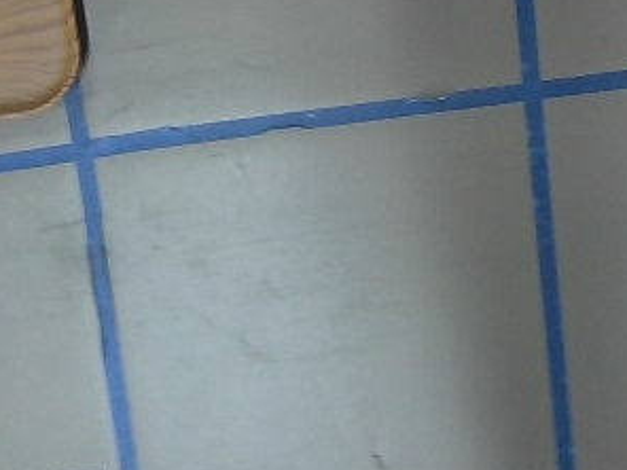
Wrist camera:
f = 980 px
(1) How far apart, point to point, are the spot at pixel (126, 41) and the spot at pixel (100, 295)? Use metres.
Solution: 0.138
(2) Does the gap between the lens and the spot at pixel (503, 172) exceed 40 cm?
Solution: yes
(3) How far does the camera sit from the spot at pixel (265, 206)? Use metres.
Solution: 0.527
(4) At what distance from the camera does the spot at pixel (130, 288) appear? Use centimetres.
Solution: 53.7
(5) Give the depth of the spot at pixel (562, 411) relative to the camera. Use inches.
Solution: 21.7
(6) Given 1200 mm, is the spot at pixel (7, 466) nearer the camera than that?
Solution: yes
